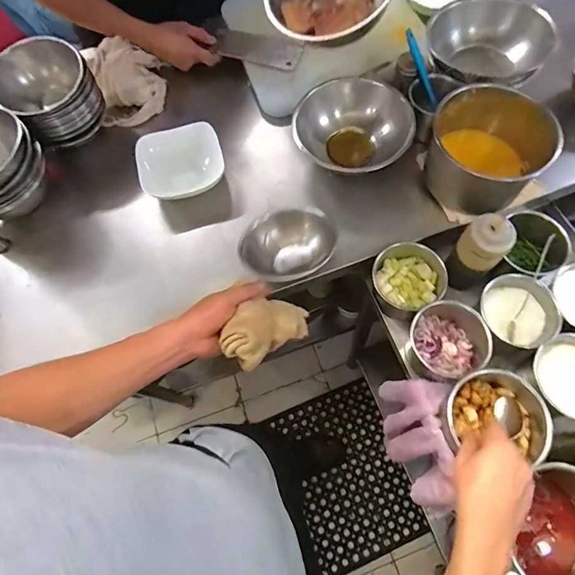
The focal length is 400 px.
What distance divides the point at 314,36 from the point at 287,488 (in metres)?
1.212

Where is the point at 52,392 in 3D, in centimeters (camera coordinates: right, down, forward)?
(-23.2, 10.4, 41.7)

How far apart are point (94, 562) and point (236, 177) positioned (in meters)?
0.688

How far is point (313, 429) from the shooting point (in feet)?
4.344

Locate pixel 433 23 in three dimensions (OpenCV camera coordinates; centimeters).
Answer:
(28.4, -51.0, 73.3)

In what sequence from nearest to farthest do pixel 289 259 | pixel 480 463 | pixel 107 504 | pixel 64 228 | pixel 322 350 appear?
pixel 107 504, pixel 480 463, pixel 289 259, pixel 64 228, pixel 322 350

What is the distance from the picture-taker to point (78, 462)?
0.255m

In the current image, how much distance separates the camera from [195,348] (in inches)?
20.41

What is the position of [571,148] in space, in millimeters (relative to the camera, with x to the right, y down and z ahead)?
(542, -265, 707)

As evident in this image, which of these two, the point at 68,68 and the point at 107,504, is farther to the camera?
the point at 68,68

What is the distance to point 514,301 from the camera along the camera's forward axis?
627 mm

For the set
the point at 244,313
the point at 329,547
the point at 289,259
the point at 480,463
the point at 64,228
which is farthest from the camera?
the point at 329,547

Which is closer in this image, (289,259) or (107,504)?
(107,504)

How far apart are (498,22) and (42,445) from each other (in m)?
0.927

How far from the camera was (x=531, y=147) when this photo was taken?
2.130 ft

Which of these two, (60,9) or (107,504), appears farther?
(60,9)

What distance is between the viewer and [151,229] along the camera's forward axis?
0.705 m

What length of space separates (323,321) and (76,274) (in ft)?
2.235

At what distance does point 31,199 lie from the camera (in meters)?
0.703

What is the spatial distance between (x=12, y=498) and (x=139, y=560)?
0.264ft

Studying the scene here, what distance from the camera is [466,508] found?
383 mm

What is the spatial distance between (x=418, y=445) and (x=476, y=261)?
306mm

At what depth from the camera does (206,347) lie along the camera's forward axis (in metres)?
0.526
